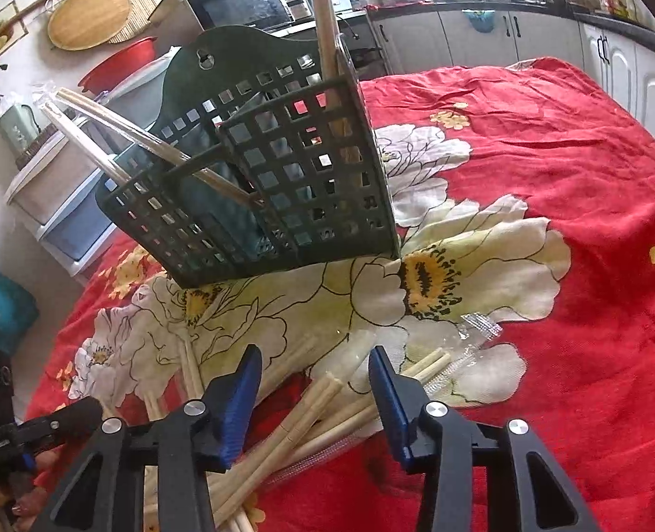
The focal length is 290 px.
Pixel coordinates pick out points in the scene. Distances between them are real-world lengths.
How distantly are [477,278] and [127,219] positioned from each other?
213mm

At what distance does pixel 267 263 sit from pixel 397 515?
6.10 inches

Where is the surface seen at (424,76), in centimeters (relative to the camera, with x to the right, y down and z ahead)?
(15.7, -30.4, 37.0)

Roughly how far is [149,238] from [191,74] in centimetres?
11.9

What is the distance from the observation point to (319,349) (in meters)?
0.138

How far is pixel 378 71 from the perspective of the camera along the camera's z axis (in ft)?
4.833

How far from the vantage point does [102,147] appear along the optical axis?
61.3 centimetres

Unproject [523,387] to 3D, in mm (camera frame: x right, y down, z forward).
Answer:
(81, 48, 90)

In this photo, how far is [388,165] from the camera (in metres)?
0.221

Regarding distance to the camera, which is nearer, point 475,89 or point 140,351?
point 140,351

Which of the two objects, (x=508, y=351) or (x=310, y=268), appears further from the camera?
(x=310, y=268)

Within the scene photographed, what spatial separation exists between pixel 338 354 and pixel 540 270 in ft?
0.360

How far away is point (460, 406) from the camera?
0.098 m

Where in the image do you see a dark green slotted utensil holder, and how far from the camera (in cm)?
(271, 190), 13.9 cm

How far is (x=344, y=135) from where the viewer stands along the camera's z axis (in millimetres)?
114

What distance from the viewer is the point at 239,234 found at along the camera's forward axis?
172 mm

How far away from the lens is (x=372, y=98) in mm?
345
